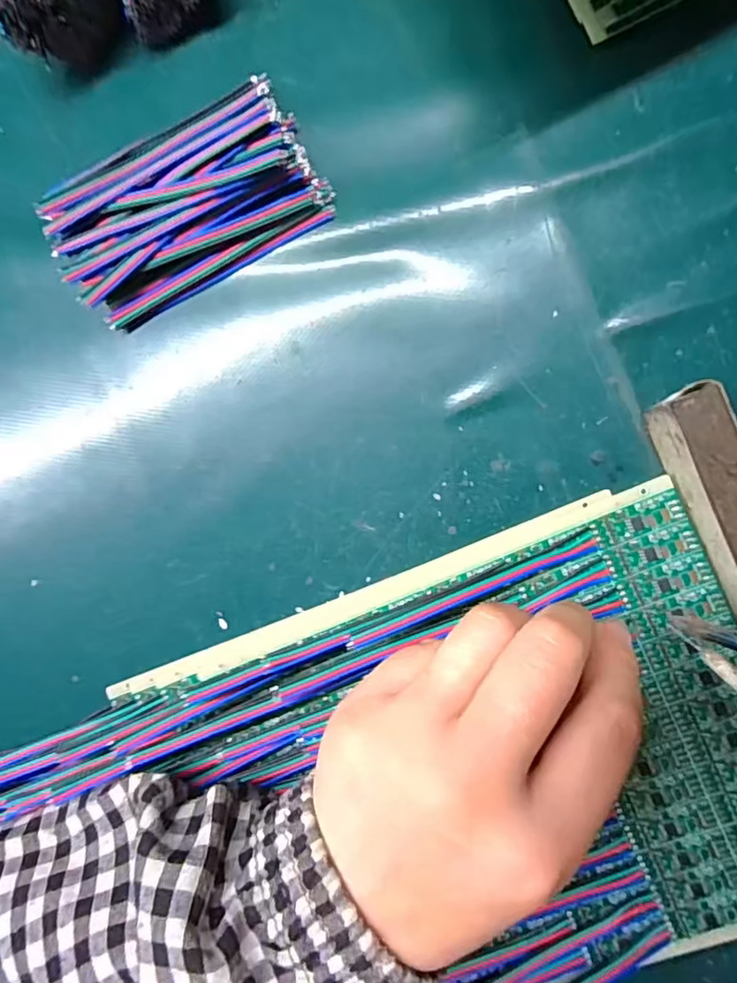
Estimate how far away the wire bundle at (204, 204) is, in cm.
21.9
